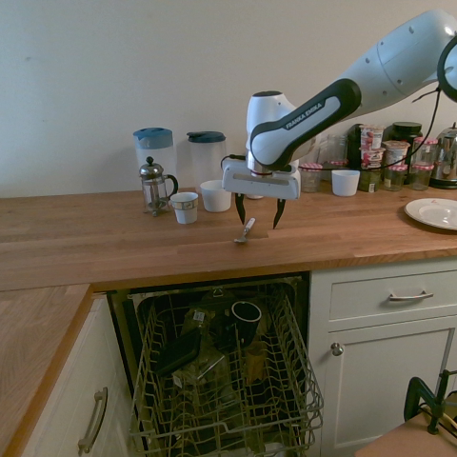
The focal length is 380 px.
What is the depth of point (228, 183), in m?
0.97
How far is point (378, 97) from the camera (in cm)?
66.4
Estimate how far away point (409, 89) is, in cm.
64.6
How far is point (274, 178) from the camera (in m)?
0.94
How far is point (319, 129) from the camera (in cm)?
70.1
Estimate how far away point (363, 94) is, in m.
0.66
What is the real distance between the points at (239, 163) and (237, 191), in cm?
7.5
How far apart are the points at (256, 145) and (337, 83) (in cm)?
19.8
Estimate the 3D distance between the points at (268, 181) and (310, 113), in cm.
28.4
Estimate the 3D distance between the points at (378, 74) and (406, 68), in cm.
4.8
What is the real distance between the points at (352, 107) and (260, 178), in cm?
34.5
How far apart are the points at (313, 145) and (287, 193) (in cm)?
16.3
